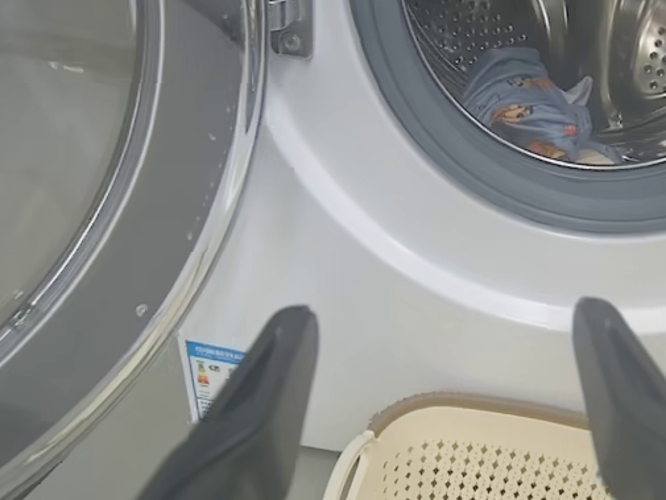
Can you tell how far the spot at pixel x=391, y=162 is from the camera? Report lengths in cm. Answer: 42.9
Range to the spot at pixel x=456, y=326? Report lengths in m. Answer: 0.479
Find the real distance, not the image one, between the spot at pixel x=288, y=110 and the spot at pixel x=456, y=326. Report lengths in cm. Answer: 19.8
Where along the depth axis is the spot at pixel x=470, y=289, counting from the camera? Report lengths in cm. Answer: 46.8
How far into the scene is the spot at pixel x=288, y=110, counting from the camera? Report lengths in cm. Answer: 42.3
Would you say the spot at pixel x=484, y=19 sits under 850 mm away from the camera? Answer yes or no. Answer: Yes
